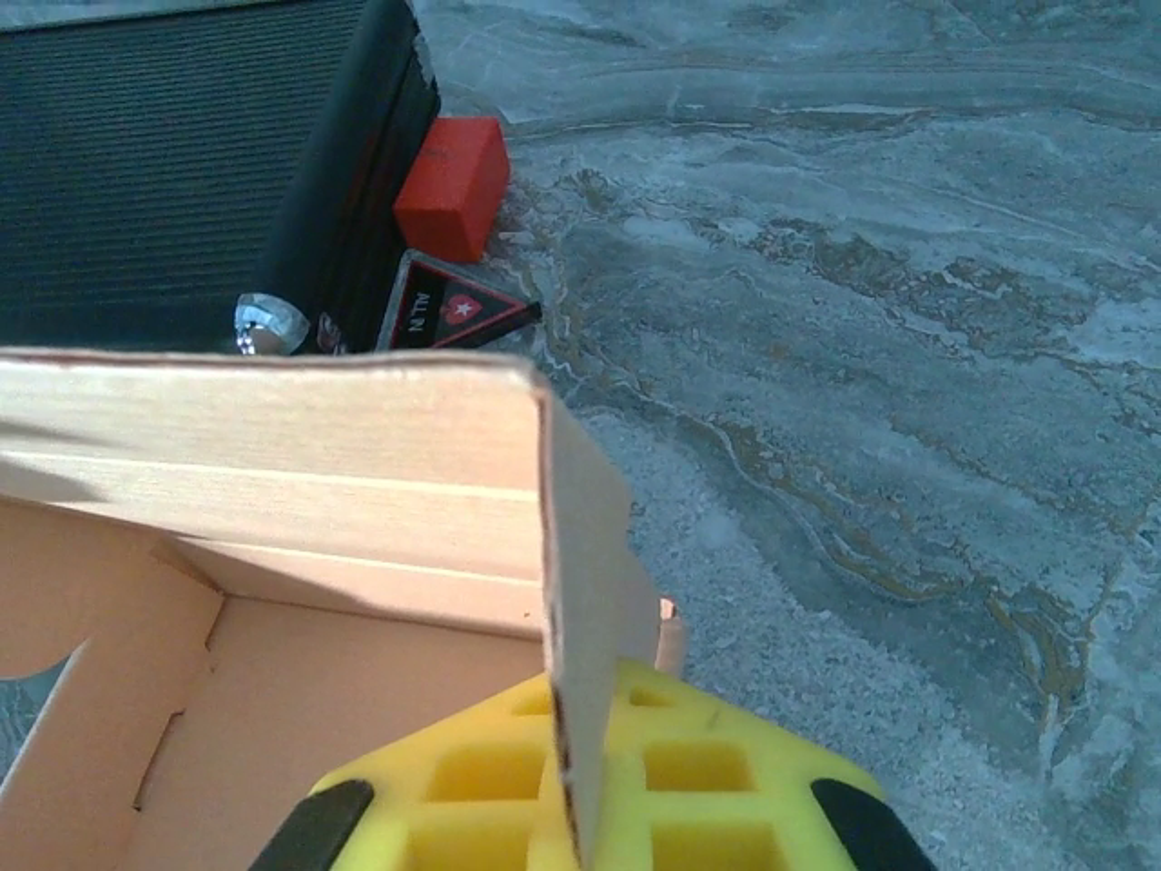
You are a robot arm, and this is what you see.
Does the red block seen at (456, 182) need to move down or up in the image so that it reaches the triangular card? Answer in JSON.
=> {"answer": "down"}
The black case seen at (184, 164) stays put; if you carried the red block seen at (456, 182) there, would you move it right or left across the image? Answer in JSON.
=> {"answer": "left"}
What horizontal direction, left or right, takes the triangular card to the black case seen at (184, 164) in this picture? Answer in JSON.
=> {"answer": "left"}
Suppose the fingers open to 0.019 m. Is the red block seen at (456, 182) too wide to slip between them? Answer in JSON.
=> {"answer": true}
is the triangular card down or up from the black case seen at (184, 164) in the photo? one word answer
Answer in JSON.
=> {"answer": "down"}
